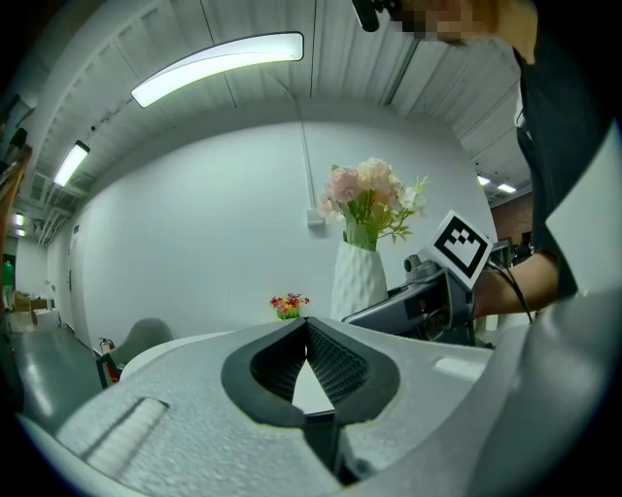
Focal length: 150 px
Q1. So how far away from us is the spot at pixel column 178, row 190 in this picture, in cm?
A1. About 84.3 cm.

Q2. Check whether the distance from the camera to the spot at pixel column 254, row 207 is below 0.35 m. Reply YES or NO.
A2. NO.

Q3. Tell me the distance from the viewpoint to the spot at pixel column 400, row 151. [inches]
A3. About 38.1 in.

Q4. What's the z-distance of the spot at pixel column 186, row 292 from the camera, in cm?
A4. About 73.3 cm.

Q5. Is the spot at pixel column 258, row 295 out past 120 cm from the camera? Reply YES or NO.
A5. NO.

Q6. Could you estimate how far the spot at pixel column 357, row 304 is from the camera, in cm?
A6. About 15.9 cm.

